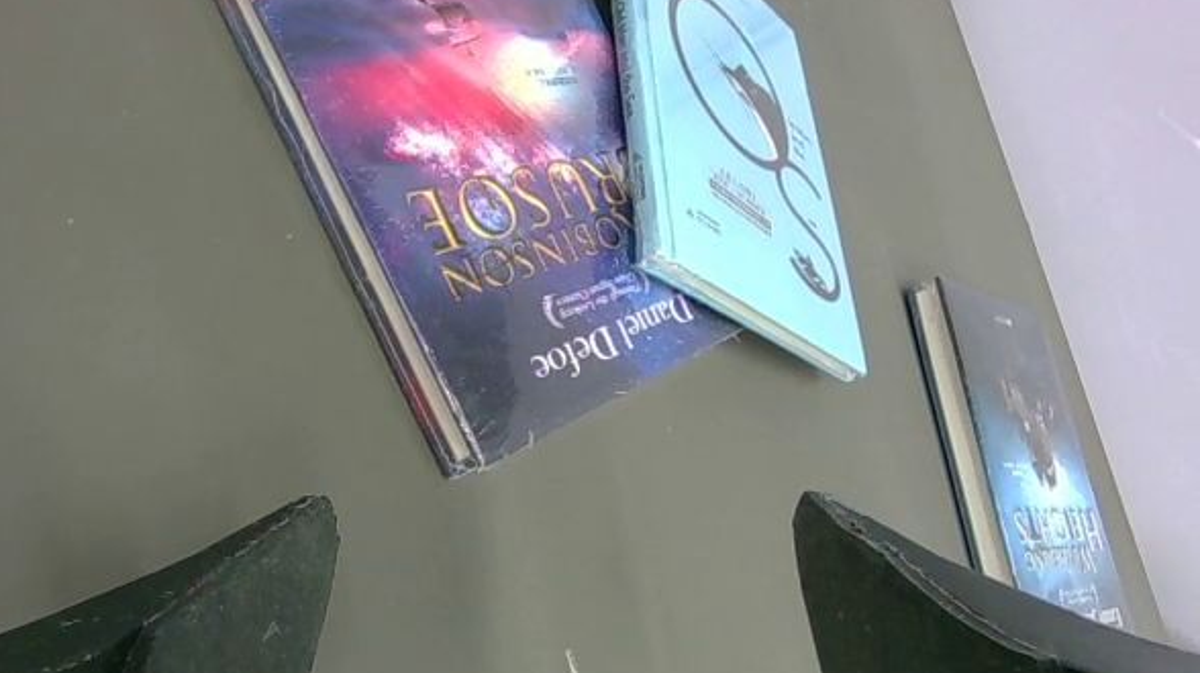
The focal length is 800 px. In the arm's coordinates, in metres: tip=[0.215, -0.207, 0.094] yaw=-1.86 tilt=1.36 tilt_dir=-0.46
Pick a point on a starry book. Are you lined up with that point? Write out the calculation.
Starry book: pixel (1021, 476)
Going straight down, the gripper lands at: (366, 584)
Error right in the image ≈ 0.374 m
Error up in the image ≈ 0.108 m
Image right, in the arm's axes = (cos(yaw), sin(yaw)) = (cos(-1.86), sin(-1.86)) = (-0.285, -0.958)
Image up, in the arm's axes = (-sin(yaw), cos(yaw)) = (0.958, -0.285)
Move = error right * image right + error up * image up = 0.374 * (-0.285, -0.958) + 0.108 * (0.958, -0.285) = (-0.003, -0.389) m
Target = tip + move = (0.215, -0.207) + (-0.003, -0.389) = (0.212, -0.596) m
Distance to move = sqrt((-0.003)^2 + (-0.389)^2) = 0.389 m
Lined up (within 0.02 m)? 0.389 >= 0.02, so no
